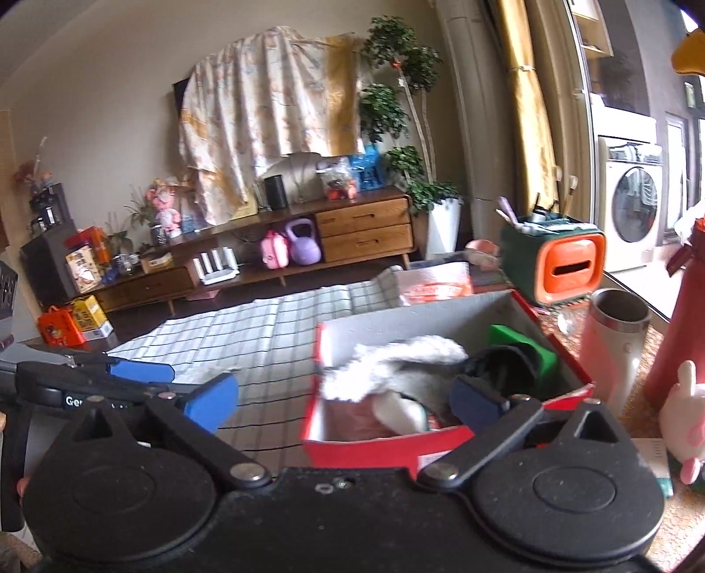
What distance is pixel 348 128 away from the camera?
1747 millimetres

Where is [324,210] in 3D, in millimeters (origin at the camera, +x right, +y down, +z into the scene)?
(-120, -499, 1766)

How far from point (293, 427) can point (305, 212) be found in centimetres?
153.1

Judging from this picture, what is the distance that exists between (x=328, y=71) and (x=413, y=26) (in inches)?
24.43

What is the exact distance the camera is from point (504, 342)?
1.160 feet

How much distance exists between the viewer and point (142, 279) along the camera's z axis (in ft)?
6.236

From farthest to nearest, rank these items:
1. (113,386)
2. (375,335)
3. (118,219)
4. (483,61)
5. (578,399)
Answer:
(118,219), (483,61), (375,335), (578,399), (113,386)

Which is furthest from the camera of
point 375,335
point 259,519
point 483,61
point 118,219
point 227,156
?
point 118,219

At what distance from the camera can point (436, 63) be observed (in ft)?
4.938

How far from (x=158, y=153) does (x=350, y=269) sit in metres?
1.585

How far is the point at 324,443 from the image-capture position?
0.258 metres

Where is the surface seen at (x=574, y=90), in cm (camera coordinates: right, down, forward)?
(112.8, -103.9, 106.4)

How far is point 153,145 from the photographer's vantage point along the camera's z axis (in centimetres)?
180.9

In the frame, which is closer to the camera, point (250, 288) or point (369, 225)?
point (369, 225)

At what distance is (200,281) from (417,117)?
1700 millimetres

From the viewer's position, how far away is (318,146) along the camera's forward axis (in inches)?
69.74

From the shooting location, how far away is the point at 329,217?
1.777m

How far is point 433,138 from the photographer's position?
5.703 feet

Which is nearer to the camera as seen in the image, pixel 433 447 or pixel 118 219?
pixel 433 447

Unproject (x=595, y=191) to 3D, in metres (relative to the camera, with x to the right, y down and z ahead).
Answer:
(1.302, -0.571, 1.278)

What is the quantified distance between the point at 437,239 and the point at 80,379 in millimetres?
1893

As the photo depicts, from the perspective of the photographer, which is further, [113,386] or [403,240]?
[403,240]

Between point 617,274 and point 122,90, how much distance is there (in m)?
3.573
